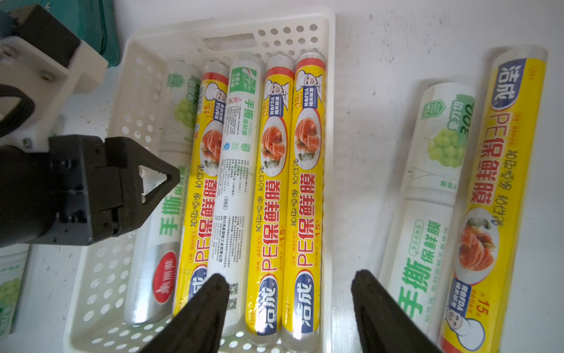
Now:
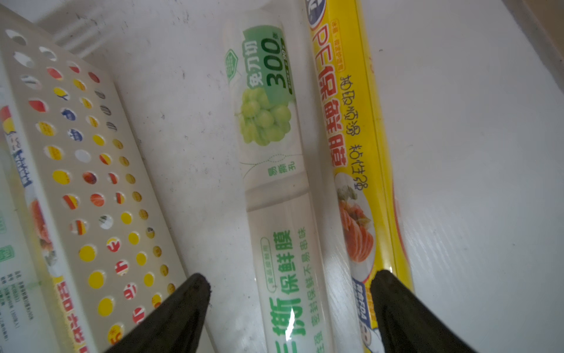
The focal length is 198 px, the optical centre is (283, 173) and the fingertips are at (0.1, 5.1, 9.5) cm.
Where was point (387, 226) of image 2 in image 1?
[507, 257]
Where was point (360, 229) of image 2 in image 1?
[484, 250]
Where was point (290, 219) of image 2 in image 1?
[442, 218]
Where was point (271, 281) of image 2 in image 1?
[414, 248]
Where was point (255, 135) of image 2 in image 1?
[439, 157]
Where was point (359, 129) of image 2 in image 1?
[511, 187]
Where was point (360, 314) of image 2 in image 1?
[455, 305]
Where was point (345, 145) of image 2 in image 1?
[494, 192]
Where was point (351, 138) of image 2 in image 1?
[502, 190]
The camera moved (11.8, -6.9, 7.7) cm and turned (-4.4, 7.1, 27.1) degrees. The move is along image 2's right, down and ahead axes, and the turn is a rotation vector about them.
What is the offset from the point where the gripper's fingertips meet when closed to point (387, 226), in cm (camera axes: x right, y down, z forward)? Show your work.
Same point in image 1: (507, 257)
Lens distortion: small
Without the rotation = (507, 257) rotated by (4.4, -7.1, -27.1) degrees = (465, 141)
Shift in y = 141 - 226 = -85 px
Pixels from centre = 141 - 173 = -32 px
Depth = (focal length * move down - pixels from centre * move ahead) / shift = (198 * (-6.9) - (-32) * 7.7) / (-85) = (-1366.2 - (-246.4)) / (-85) = -1119.8 / (-85) = 13.2 cm
Right of the camera ~ 6.9 cm
Down from the camera ~ 3.2 cm
Offset = (right, down, depth) - fingertips = (6.9, 3.2, 13.2) - (0.1, 5.1, 9.5) = (6.8, -1.9, 3.7) cm
Is that point where the fingertips would close? no
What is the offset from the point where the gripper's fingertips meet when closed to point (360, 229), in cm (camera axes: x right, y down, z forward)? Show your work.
Same point in image 1: (484, 250)
Lens distortion: small
Without the rotation = (484, 250) rotated by (4.4, -7.1, -27.1) degrees = (446, 144)
Shift in x = 446 - 360 = 86 px
Pixels from centre = 446 - 283 = 163 px
Depth = (focal length * move right - pixels from centre * move ahead) / shift = (198 * 11.8 - 163 * 7.7) / 86 = (2336.4 - 1255.1) / 86 = 1081.3 / 86 = 12.6 cm
Right of the camera ~ 4.9 cm
Down from the camera ~ 3.3 cm
Offset = (right, down, depth) - fingertips = (4.9, 3.3, 12.6) - (0.1, 5.1, 9.5) = (4.8, -1.8, 3.1) cm
Is that point where the fingertips would close? no
